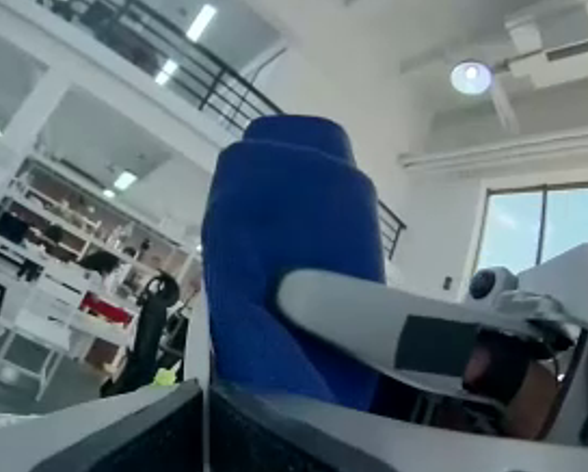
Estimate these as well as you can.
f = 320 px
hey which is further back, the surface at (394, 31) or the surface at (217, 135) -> The surface at (394, 31).
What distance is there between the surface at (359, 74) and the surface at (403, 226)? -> Roughly 8.3 ft.
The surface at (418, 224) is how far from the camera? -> Roughly 18.1 ft.
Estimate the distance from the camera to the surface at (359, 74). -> Roughly 16.5 ft.
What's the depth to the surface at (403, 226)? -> Roughly 18.4 ft.
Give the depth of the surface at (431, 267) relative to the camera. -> Roughly 16.3 ft.
